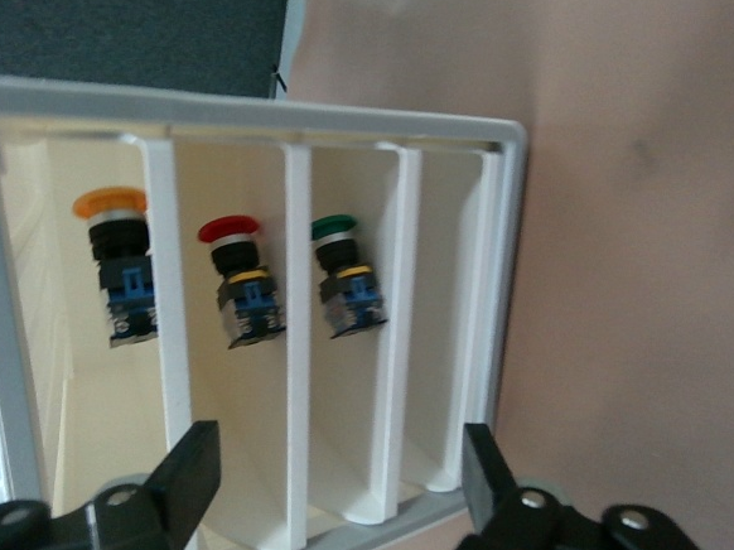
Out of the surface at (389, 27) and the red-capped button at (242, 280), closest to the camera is the red-capped button at (242, 280).
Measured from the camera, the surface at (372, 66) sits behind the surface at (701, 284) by 0.243m.
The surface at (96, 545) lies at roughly 0.093m from the camera.
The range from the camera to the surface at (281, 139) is 0.240m.
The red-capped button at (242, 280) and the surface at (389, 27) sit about 0.295m from each other.
